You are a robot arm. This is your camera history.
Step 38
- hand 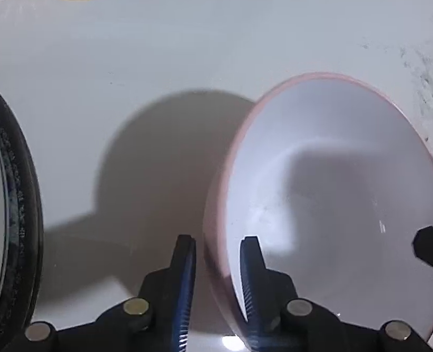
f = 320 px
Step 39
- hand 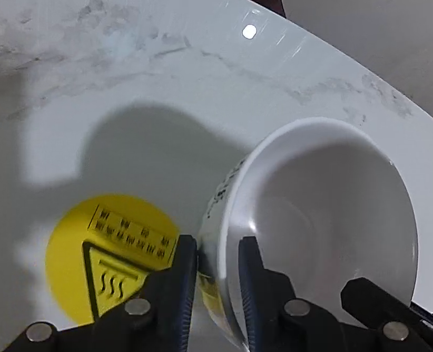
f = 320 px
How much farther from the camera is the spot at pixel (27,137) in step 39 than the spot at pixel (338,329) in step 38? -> 136 millimeters
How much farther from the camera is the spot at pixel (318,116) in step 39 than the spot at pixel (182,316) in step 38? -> 248 millimeters
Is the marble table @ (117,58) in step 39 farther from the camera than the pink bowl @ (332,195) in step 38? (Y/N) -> Y
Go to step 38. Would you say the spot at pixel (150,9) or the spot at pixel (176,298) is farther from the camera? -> The spot at pixel (150,9)
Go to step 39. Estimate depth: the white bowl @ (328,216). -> 175 millimeters
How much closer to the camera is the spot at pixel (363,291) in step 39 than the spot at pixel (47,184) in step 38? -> 23 millimeters
